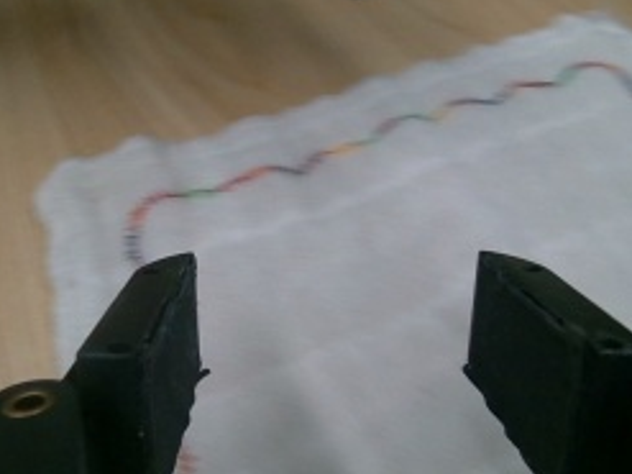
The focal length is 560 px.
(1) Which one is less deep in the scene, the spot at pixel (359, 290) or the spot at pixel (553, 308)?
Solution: the spot at pixel (553, 308)
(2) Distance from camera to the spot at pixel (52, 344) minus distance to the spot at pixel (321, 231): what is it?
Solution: -3.0 centimeters
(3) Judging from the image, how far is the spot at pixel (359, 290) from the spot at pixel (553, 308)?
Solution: 10.2 centimeters
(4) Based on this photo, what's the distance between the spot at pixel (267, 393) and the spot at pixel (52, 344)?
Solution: 6.6 centimeters
